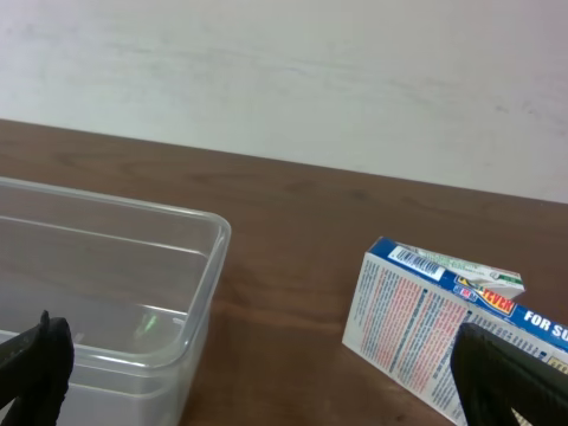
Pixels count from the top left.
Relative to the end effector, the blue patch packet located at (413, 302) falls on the right.
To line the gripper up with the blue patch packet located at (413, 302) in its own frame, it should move 98 millimeters to the right and 86 millimeters down.
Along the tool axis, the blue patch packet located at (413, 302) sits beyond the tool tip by 131 millimeters.
